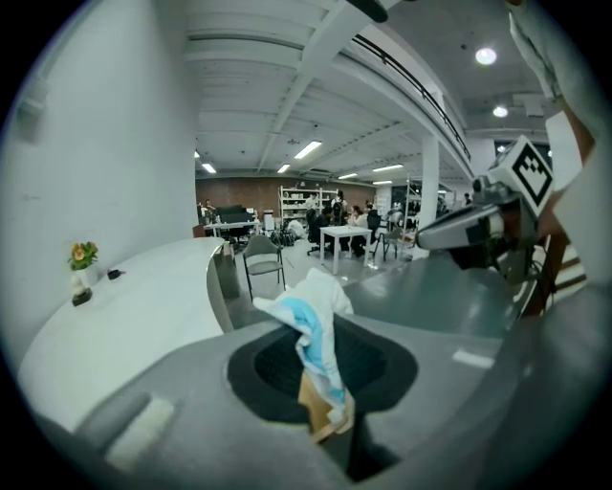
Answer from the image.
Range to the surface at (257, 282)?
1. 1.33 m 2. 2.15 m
2.

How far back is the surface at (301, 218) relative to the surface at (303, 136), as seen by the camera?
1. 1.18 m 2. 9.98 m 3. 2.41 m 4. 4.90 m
3.

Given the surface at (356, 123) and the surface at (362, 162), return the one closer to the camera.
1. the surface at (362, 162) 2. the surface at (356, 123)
2.

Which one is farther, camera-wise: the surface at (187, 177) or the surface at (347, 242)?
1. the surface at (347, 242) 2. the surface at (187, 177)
1.

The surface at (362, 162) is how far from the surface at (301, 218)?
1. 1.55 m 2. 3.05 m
2.

